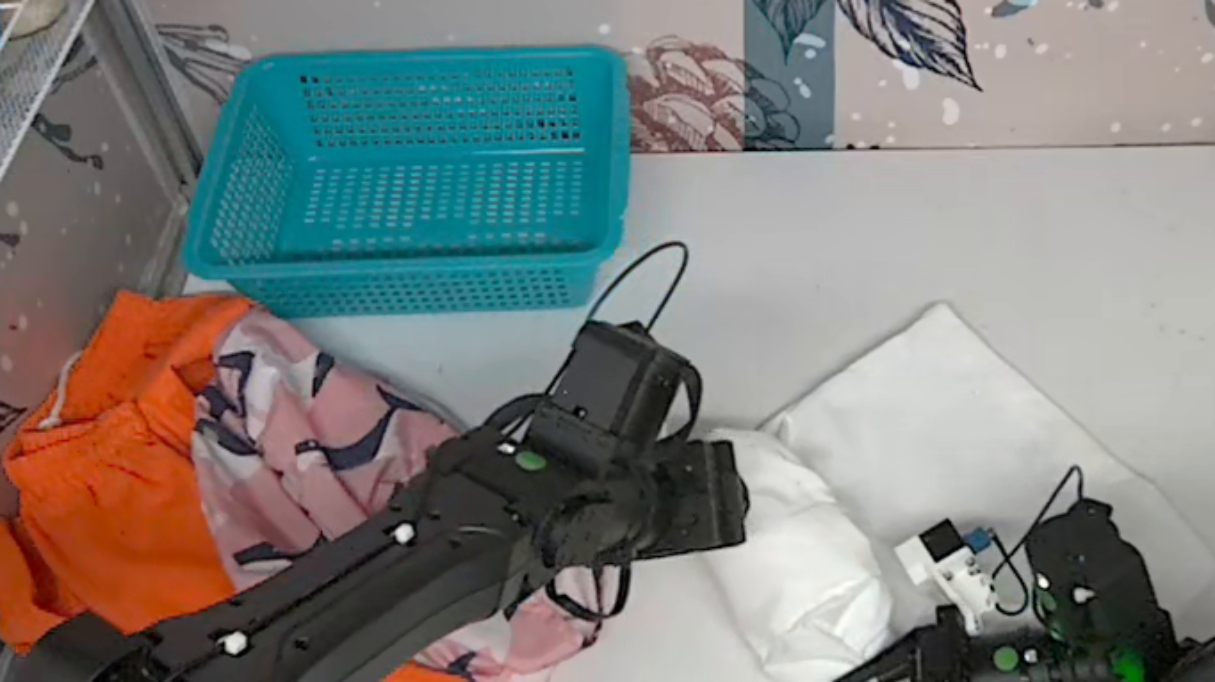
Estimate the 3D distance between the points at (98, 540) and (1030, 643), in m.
0.67
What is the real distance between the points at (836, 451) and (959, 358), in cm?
14.1
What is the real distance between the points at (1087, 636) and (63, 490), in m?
0.74
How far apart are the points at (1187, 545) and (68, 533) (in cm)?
82.9
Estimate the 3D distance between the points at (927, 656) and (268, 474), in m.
0.50
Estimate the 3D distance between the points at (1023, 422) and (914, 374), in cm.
9.6
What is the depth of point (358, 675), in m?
0.53
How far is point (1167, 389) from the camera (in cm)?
107.4
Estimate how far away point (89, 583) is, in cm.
93.2
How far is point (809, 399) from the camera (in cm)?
104.4
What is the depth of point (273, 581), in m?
0.53
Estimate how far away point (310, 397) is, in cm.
99.5
